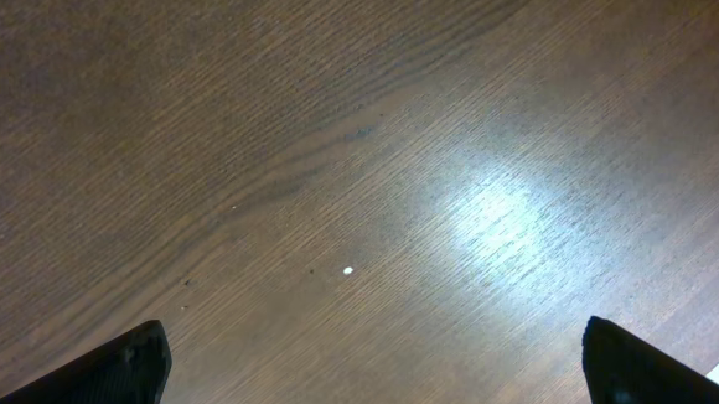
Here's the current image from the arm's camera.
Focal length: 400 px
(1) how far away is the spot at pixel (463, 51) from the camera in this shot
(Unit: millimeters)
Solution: Depth: 232 mm.
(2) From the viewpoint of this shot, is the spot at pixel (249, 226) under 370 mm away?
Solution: yes
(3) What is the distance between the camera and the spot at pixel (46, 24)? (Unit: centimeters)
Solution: Looks like 17.8 cm.
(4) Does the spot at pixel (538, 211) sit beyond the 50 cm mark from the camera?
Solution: no
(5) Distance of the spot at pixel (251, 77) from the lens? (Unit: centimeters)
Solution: Maybe 20.5 cm.
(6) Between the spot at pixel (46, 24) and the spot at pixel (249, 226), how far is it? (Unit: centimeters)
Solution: Around 13.0 cm.
